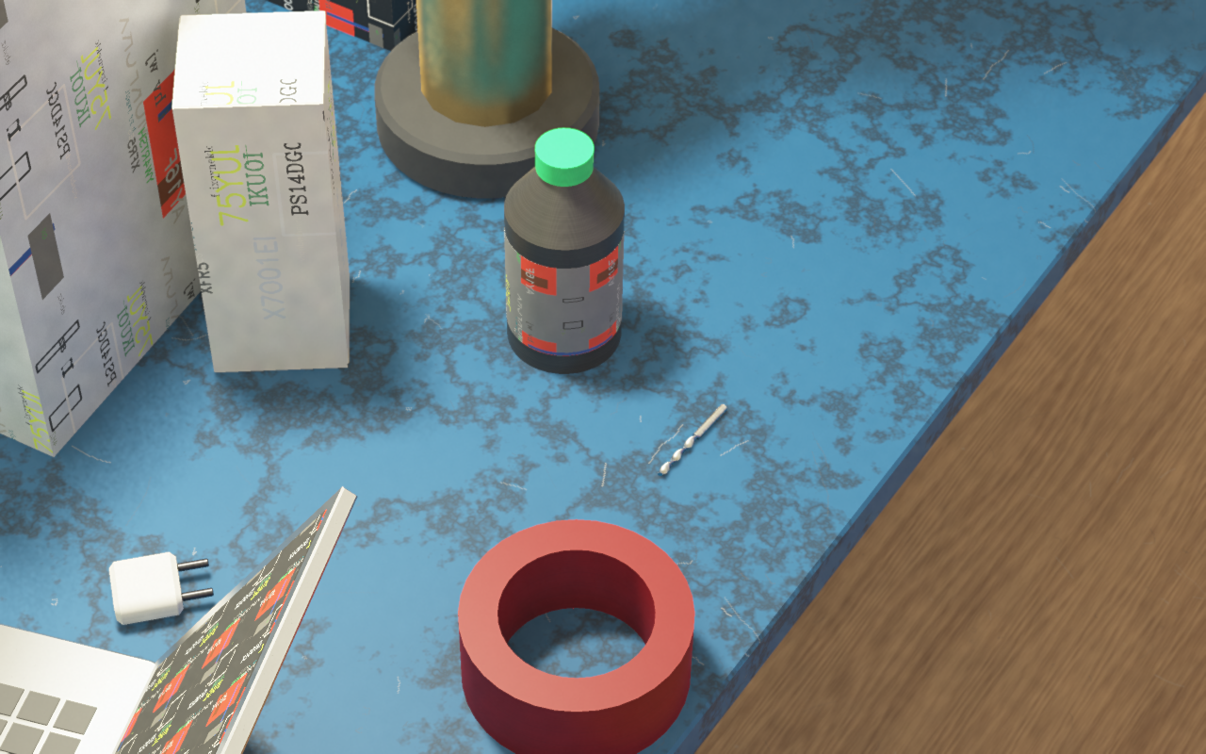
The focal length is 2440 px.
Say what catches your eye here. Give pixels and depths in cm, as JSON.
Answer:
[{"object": "bottle", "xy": [563, 258], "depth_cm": 127.2}]

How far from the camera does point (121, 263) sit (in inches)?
50.56

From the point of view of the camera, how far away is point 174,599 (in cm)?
121.6

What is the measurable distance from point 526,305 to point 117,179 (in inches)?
8.85

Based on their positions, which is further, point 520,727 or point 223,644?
point 520,727

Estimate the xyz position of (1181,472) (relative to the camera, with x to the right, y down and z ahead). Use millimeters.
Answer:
(511, 85, 2158)

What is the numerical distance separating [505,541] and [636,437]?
136 mm

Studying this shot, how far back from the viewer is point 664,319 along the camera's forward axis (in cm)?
136.8

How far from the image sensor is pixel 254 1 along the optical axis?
5.074ft

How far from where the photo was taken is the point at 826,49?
152.3 centimetres

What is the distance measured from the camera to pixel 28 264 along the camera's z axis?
1203 mm

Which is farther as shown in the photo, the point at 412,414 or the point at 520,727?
the point at 412,414

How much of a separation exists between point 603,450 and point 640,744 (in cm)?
19.1

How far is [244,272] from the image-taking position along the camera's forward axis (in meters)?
1.279

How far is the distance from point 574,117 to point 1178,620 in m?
0.875

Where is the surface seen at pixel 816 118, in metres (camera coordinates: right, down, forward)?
(0.129, -0.157, 1.480)

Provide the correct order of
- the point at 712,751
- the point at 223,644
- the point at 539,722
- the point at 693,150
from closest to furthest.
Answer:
the point at 223,644 → the point at 539,722 → the point at 693,150 → the point at 712,751

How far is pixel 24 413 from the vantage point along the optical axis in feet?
4.189
